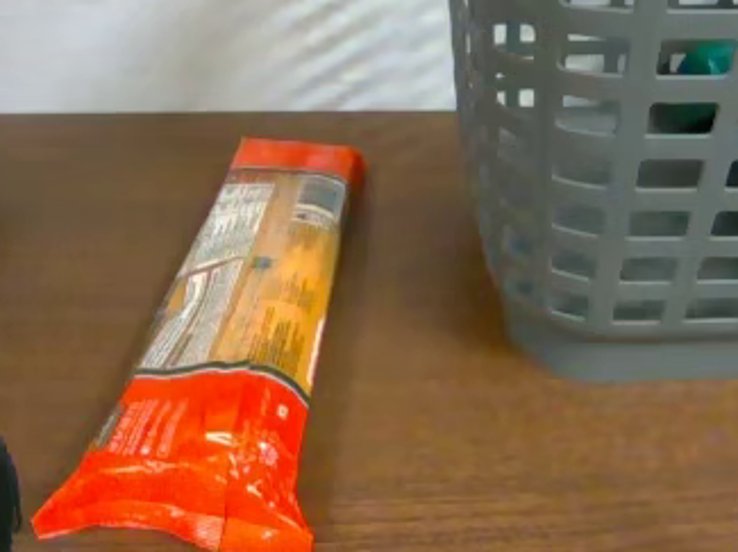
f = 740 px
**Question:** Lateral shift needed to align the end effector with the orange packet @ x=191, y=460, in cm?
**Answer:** Looks like 7.7 cm left.

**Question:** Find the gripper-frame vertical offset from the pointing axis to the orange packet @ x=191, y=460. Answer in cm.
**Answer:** It's 12.5 cm down.

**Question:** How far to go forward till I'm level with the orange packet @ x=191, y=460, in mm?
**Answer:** 127 mm.

